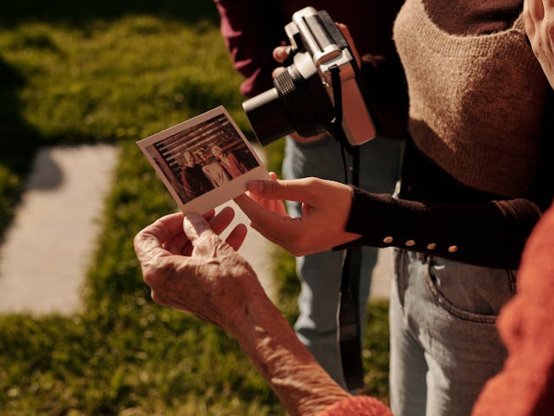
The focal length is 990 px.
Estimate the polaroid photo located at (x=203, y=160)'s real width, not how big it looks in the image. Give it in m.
I'd say 0.108 m.
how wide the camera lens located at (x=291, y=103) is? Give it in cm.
7.3 cm, roughly.
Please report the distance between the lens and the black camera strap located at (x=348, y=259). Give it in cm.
Its depth is about 115.2 cm.
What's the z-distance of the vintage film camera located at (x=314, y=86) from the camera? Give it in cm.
It's 104.2 cm away.
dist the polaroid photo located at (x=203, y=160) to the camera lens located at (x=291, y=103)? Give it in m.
I get 0.113 m.
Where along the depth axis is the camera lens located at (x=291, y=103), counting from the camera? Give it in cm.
The camera is 106.4 cm from the camera lens located at (x=291, y=103).
